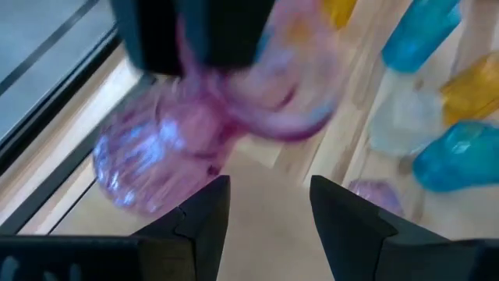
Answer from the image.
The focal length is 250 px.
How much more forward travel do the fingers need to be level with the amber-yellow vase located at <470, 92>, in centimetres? around 21 cm
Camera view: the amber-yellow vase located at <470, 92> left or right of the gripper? right
